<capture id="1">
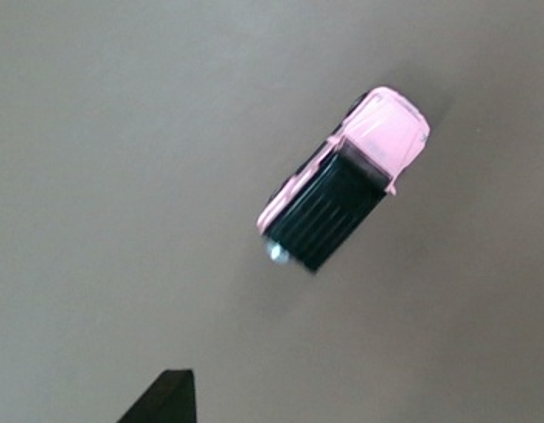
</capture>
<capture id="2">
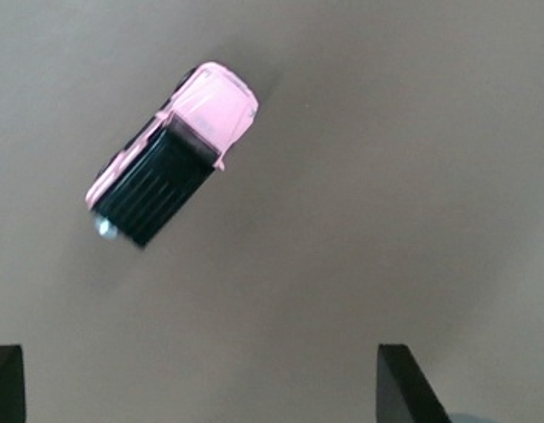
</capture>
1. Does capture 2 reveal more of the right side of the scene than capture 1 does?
Yes
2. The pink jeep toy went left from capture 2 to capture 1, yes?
No
